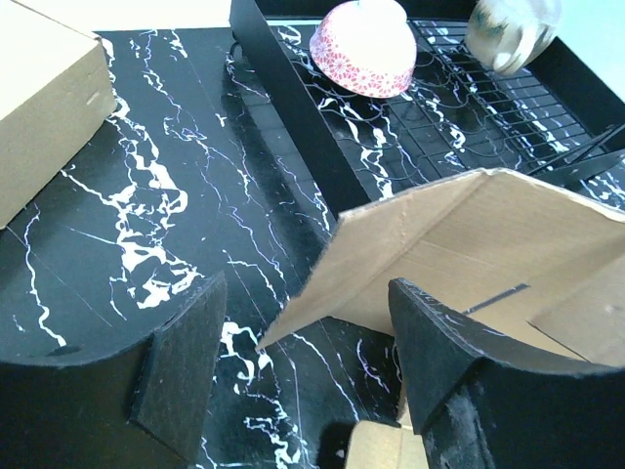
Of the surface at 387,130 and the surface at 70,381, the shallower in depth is the surface at 70,381.
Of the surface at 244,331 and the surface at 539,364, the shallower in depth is the surface at 539,364.
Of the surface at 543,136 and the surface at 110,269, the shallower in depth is the surface at 110,269.
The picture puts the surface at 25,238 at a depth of 24 cm.
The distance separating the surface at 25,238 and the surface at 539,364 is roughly 29 cm.
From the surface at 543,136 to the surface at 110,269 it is 52 cm.
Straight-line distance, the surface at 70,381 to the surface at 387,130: 39 cm.
